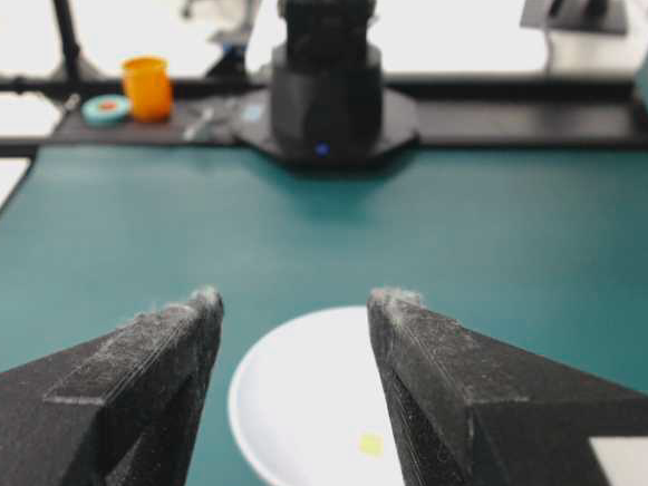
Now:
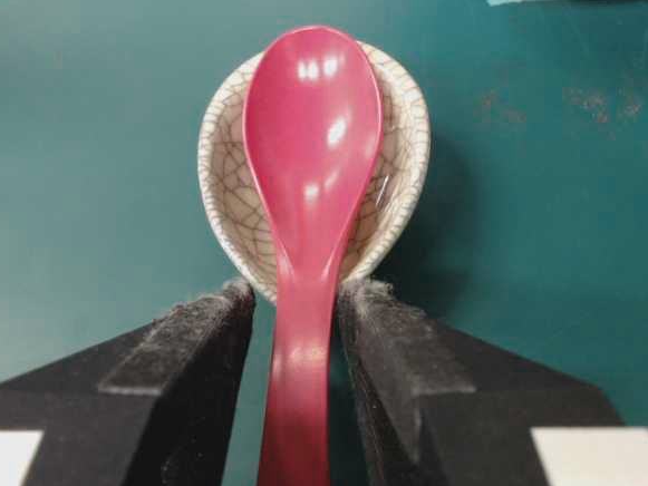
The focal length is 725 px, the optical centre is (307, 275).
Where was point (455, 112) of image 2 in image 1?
out of view
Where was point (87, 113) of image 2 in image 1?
out of view
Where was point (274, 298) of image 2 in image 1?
out of view
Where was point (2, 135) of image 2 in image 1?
out of view
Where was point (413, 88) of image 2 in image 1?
out of view
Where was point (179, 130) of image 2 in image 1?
out of view
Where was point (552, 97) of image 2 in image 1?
out of view
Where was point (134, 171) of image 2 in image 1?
out of view
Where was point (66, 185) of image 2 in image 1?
out of view
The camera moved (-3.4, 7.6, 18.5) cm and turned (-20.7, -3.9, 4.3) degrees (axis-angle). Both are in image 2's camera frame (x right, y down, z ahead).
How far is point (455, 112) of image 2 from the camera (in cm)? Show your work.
Same point in image 1: out of view, so can't triangulate
Depth by eye ≈ 23.7 cm
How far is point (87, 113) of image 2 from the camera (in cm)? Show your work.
Same point in image 1: out of view, so can't triangulate
Depth by eye ≈ 25.4 cm
